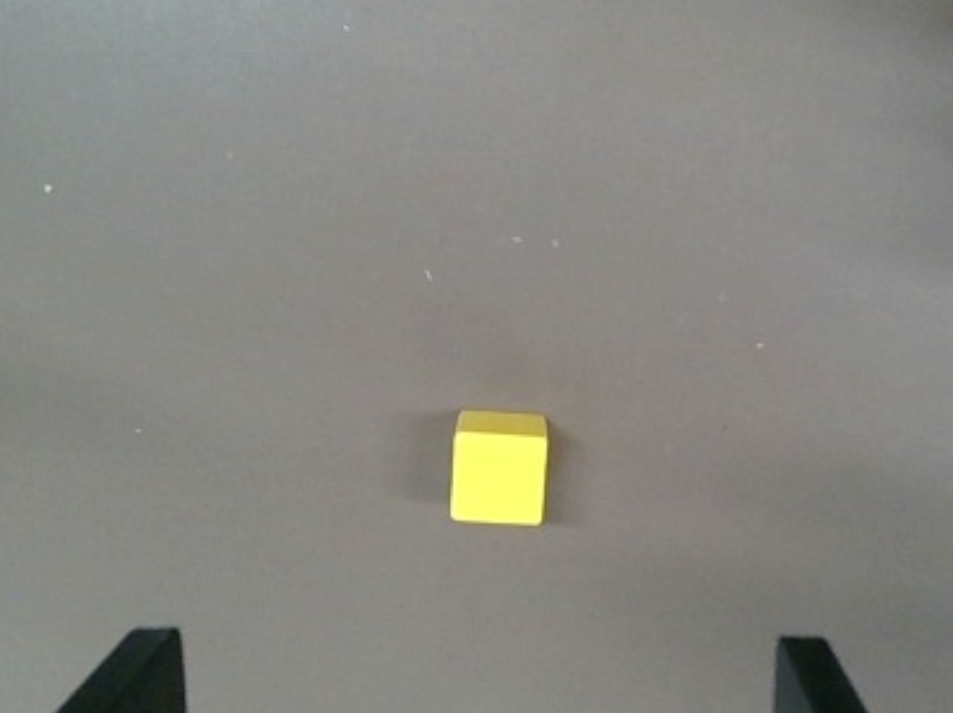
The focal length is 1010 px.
the yellow block at (501, 448) width	5 cm.
measured depth of the yellow block at (501, 448)	54 cm.
